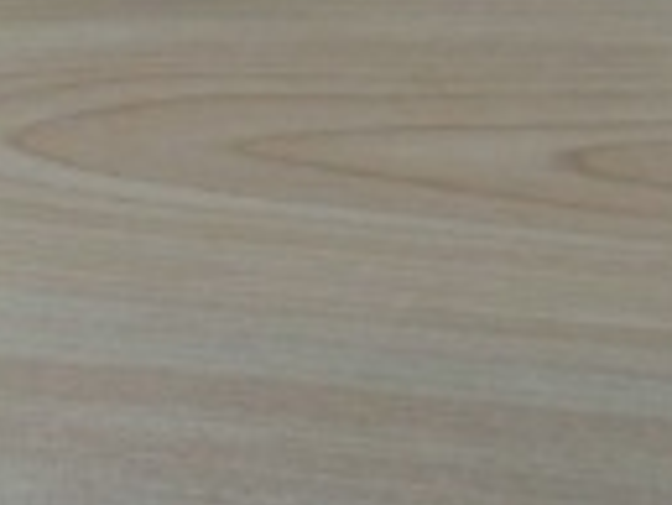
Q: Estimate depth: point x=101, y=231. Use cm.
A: 21.8 centimeters
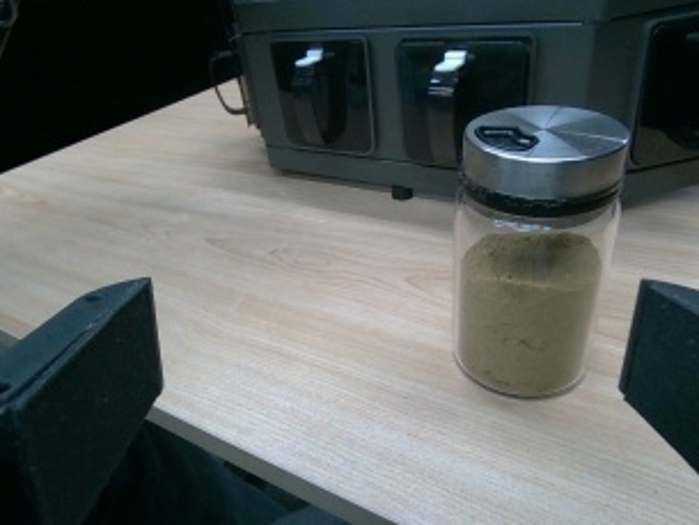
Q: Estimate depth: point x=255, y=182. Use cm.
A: 42.5 centimeters
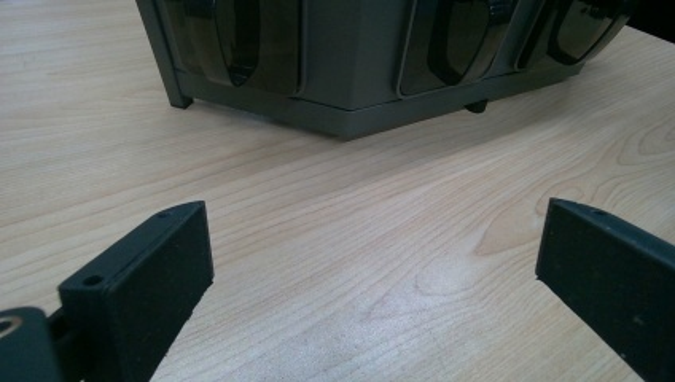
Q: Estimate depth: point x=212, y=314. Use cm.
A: 13.8 centimeters
